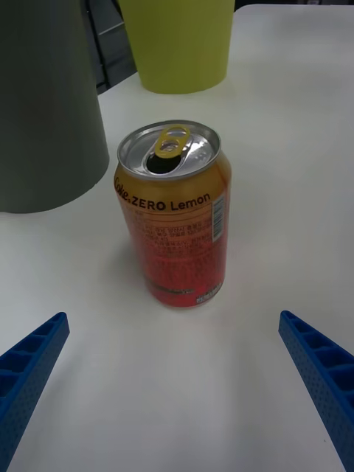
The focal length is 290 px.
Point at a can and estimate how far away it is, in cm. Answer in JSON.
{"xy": [176, 222], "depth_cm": 14.9}
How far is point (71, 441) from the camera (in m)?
0.174
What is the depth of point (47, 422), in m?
0.181
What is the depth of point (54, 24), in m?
0.229
